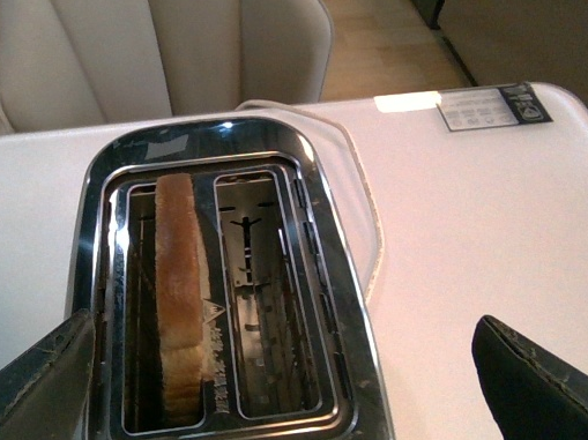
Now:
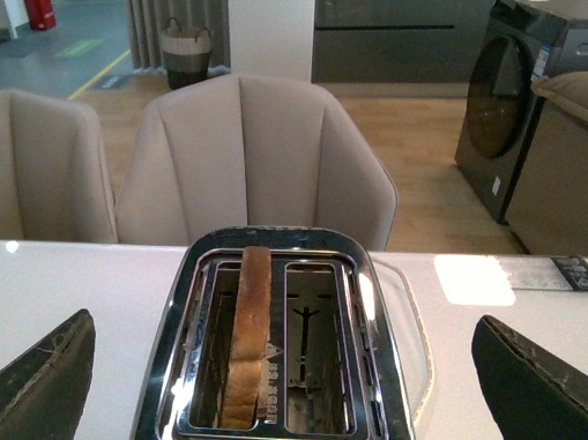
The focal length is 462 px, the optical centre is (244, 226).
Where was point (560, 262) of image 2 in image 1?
[507, 92]
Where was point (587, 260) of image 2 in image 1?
[533, 86]
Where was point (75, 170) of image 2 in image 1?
out of view
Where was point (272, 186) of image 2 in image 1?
[186, 29]
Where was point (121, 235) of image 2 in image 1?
[14, 120]
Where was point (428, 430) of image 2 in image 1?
[378, 305]
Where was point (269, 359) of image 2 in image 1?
[210, 323]
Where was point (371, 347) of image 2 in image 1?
[328, 283]
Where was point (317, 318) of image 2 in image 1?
[259, 226]
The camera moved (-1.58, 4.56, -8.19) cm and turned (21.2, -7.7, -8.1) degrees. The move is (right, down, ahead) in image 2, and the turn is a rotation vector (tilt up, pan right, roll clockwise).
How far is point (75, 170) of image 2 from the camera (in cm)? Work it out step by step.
Same point in image 1: out of view, so can't triangulate
Depth ≈ 78.2 cm
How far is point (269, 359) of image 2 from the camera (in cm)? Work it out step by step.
Same point in image 1: (210, 323)
Lens distortion: small
Without the rotation = (210, 323) rotated by (-21.2, 7.7, 8.1) degrees = (243, 523)
Shift in y = 523 − 359 = 164 px
Pixels from centre = 523 − 226 = 297 px
Depth = (focal length × move down − pixels from centre × move ahead) ÷ shift = (462 × 4.56 − 297 × (-8.19)) ÷ 164 = (2106.72 − (-2432.43)) ÷ 164 = 4539.15 ÷ 164 = 27.7 cm
